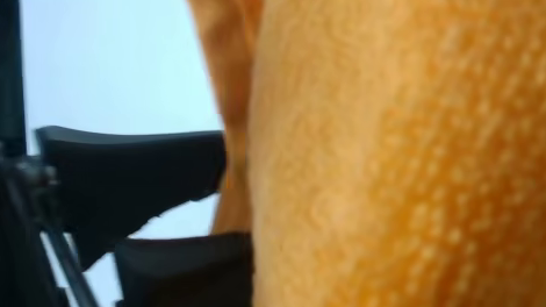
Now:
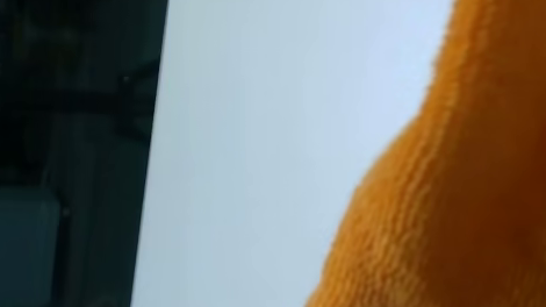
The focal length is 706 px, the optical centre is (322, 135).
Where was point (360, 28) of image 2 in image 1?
[151, 95]
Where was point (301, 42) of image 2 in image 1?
[118, 105]
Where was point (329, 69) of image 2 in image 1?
[138, 127]
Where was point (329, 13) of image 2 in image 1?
[131, 82]
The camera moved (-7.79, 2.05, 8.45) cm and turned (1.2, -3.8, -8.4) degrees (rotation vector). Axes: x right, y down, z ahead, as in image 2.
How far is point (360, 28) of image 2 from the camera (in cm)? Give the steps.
Match in image 1: (151, 95)
Lens distortion: small
Corrected for the turn = (151, 95) rotated by (-1.2, 3.8, 8.4) degrees = (206, 89)
Parallax in x = 206 - 360 = -154 px
Pixels from centre = 206 - 322 = -116 px
Depth = (focal length * move right - pixels from centre * move ahead) / parallax = (706 * (-7.79) - (-116) * 8.45) / (-154) = (-5499.74 - (-980.2)) / (-154) = -4519.54 / (-154) = 29.3 cm
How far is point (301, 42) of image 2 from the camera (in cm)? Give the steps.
Match in image 1: (118, 105)
Lens distortion: small
Corrected for the turn = (118, 105) rotated by (-1.2, 3.8, 8.4) degrees = (173, 95)
Parallax in x = 173 - 301 = -128 px
Pixels from centre = 173 - 322 = -149 px
Depth = (focal length * move right - pixels from centre * move ahead) / parallax = (706 * (-7.79) - (-149) * 8.45) / (-128) = (-5499.74 - (-1259.05)) / (-128) = -4240.69 / (-128) = 33.1 cm
